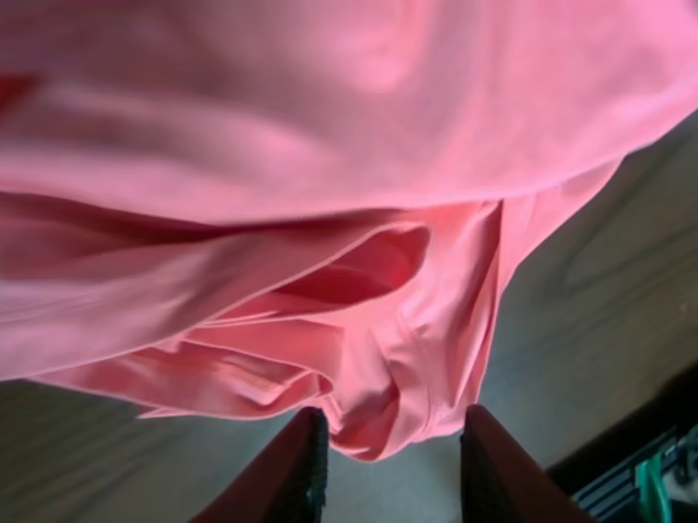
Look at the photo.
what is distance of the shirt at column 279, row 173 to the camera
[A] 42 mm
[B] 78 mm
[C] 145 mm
C
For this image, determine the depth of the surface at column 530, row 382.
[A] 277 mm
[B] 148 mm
A
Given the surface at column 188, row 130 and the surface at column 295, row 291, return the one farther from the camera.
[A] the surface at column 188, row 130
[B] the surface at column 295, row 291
B
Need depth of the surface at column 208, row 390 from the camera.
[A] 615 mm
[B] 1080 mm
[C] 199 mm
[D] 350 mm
C
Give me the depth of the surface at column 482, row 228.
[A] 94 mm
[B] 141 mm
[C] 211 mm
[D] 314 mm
C
